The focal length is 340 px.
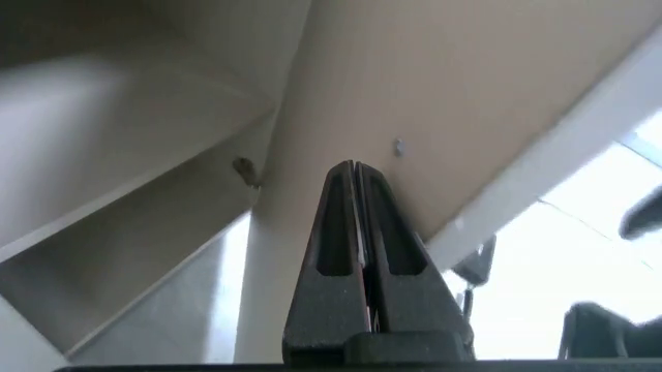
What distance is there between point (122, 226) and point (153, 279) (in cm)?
11.9

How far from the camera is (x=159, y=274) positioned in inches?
23.20

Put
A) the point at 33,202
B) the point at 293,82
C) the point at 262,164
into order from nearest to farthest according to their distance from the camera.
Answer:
the point at 33,202 < the point at 293,82 < the point at 262,164

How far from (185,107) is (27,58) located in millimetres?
195

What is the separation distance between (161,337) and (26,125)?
0.430 metres

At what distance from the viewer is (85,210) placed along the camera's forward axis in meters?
0.360

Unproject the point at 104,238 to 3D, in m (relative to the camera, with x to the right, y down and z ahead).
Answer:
(-0.395, 0.086, 0.590)

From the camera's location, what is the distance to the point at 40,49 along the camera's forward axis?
1.464 ft

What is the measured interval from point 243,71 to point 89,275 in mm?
417

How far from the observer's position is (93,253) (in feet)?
1.865

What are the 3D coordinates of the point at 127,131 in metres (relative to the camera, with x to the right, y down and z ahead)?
(-0.258, -0.074, 0.429)

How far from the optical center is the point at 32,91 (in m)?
0.411

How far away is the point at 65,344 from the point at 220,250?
0.339m

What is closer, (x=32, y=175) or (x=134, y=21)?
(x=32, y=175)

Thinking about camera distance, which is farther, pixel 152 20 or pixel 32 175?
pixel 152 20

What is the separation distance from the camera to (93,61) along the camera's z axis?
466 millimetres

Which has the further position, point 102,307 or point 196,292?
point 196,292

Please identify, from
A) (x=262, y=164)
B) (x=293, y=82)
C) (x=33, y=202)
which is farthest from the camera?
(x=262, y=164)

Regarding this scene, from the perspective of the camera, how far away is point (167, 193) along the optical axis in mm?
681

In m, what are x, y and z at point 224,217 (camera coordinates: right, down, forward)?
(-0.215, 0.057, 0.696)

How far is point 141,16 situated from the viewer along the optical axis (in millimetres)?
558

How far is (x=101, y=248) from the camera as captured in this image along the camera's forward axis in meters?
0.579

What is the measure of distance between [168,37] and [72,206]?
0.329m
